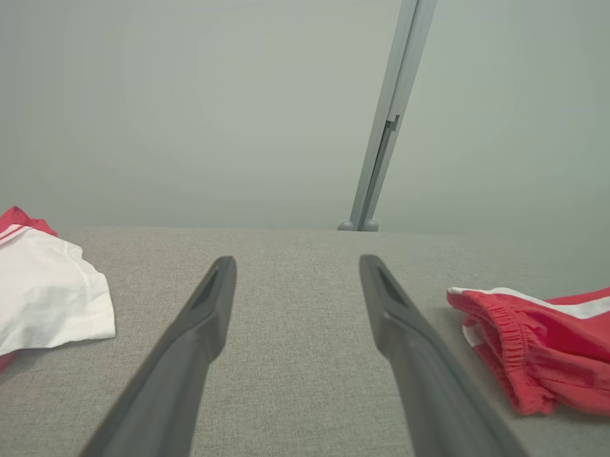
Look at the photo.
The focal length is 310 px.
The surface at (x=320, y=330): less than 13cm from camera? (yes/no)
no
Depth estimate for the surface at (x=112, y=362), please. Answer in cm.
22.3cm
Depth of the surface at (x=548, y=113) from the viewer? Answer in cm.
73.9cm
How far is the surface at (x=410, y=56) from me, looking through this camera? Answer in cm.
63.4cm
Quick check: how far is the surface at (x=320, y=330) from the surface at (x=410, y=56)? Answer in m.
0.598m
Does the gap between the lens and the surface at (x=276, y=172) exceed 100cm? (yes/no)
no
